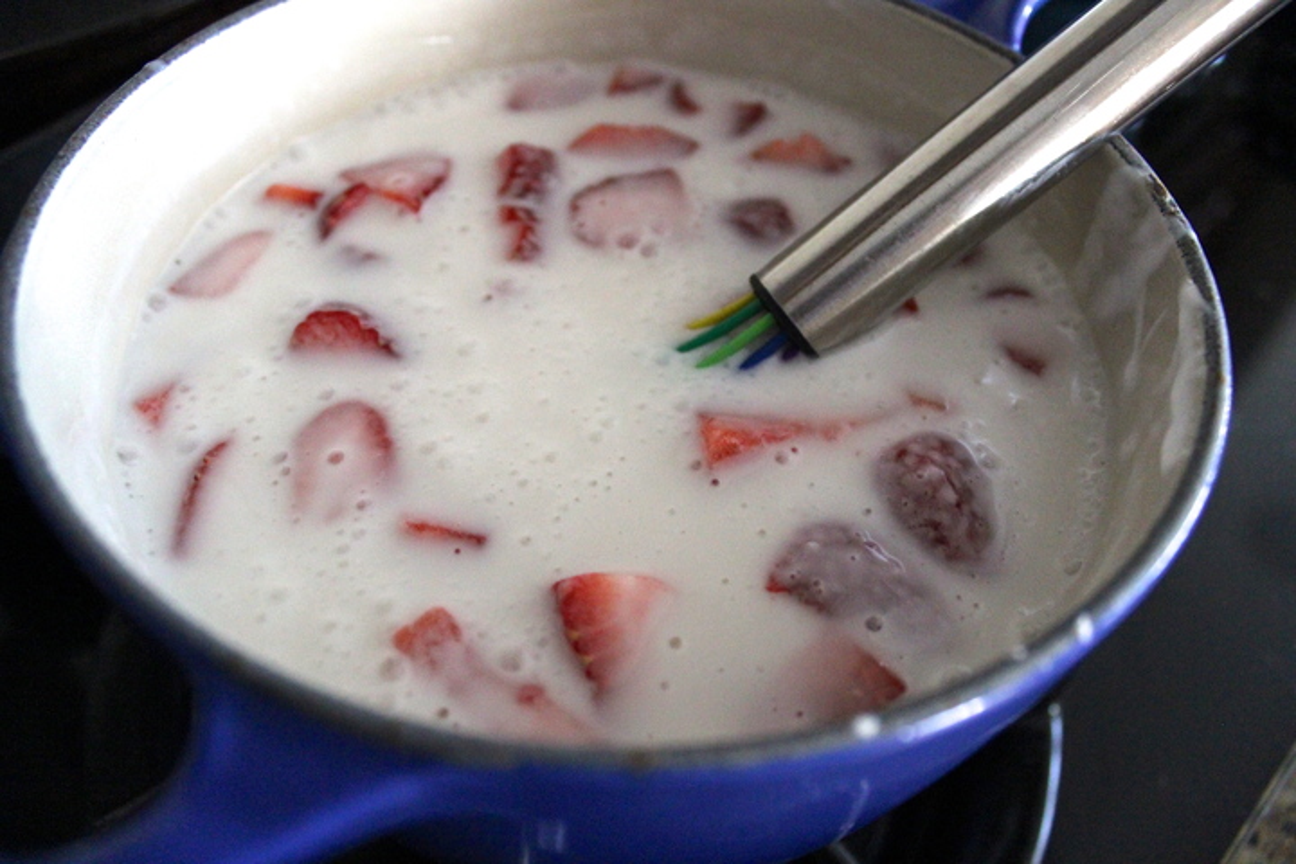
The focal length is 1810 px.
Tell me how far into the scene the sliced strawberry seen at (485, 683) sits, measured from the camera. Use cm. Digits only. 32.6
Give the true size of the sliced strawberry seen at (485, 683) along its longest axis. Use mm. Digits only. 40
